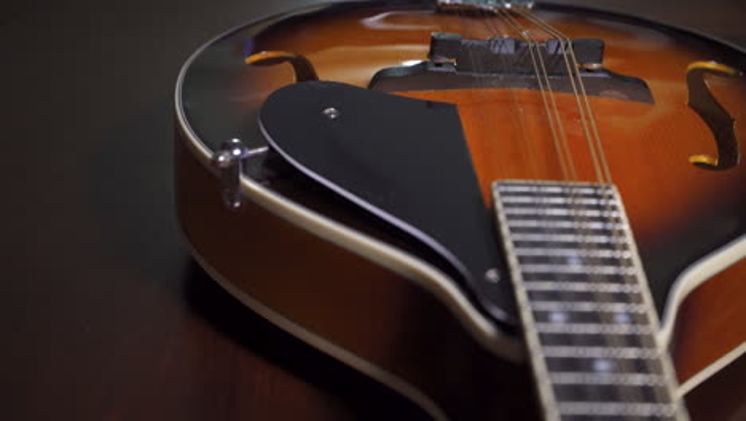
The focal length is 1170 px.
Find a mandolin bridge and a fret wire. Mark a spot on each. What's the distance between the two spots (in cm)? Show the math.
Mandolin bridge: at (510, 69), depth ≈ 49.6 cm
Fret wire: at (600, 353), depth ≈ 33.4 cm
Gap in the image plane ≈ 10.0 cm
Depth gap = 49.6 - 33.4 = 16.2 cm
Distance = √(gap in the image plane² + depth gap²) = √(10.0² + 16.2²) = 19.0 cm
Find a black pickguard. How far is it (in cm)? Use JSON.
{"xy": [394, 171], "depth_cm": 39.6}
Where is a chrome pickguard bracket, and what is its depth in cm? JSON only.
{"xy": [233, 169], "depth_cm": 39.7}
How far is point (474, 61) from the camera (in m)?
0.50
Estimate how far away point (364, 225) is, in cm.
38.6
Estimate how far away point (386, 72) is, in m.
0.49
